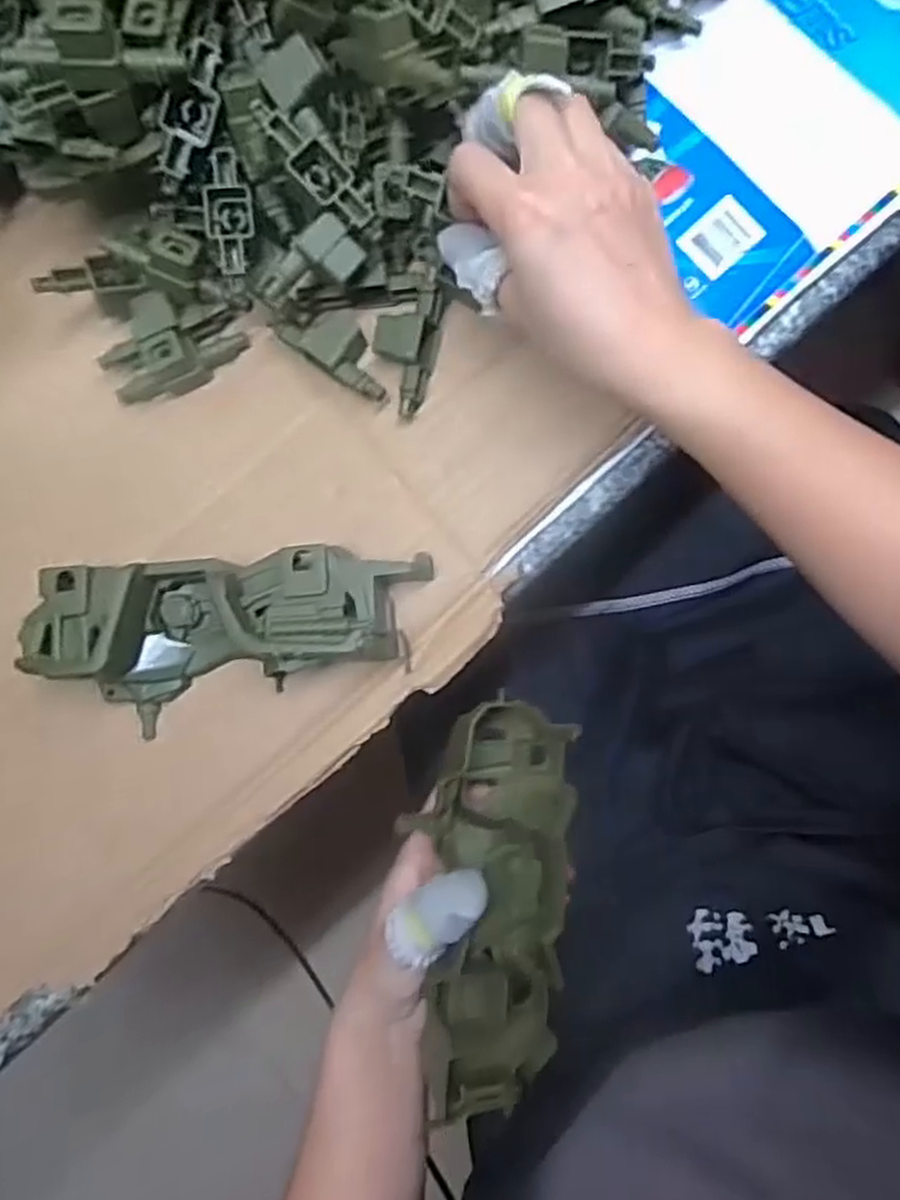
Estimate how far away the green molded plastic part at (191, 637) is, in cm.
35.2
